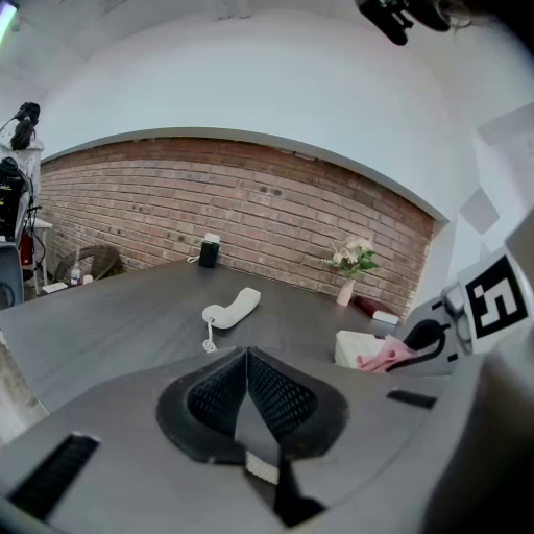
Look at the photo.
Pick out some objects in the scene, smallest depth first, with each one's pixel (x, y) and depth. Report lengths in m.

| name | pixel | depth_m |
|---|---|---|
| white telephone handset | [218, 316] | 0.261 |
| dark red book | [377, 310] | 0.570 |
| flower vase | [344, 296] | 0.668 |

